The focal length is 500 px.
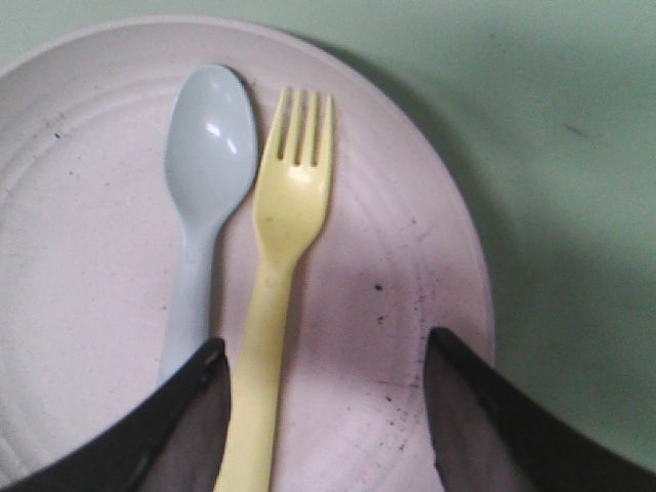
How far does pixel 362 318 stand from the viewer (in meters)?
0.179

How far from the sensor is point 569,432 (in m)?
0.074

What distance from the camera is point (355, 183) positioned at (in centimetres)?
17.8

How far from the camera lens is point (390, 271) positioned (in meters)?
0.179

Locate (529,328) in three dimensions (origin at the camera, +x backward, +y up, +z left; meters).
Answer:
(-0.177, -0.033, -0.071)

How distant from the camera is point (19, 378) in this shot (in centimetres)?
18.3

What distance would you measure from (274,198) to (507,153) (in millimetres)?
83

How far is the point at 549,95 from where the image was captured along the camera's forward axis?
0.583 ft

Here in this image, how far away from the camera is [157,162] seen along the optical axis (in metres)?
0.182

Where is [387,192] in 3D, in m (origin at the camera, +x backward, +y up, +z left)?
(-0.175, 0.015, -0.022)

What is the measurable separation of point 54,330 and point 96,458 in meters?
0.132

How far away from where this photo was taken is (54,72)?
172 millimetres

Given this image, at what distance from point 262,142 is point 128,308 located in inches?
3.00

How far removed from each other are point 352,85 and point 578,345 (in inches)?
4.62

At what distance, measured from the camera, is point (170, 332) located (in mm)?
174

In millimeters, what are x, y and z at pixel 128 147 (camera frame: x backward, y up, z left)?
(-183, 31, 71)

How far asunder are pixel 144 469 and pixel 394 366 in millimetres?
123

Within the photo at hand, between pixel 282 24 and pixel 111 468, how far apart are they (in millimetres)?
158
